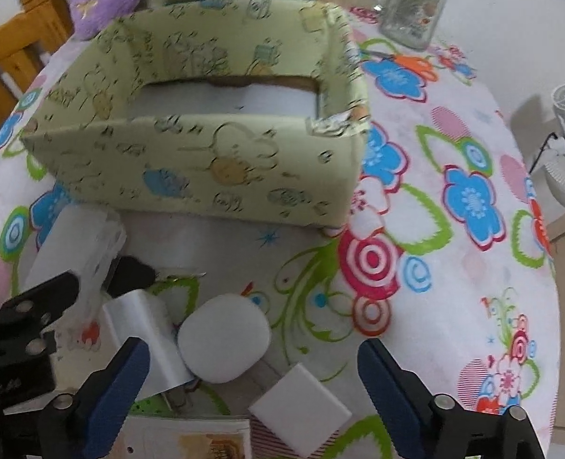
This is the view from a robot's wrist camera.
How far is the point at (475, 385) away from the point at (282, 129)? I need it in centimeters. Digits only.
22.1

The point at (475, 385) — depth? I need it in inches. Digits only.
6.4

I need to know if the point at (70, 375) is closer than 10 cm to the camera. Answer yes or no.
no

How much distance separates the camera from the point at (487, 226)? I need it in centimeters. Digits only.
21.9

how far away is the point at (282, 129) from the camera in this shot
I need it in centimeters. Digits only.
11.6

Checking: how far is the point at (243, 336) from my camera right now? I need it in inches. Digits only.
6.2

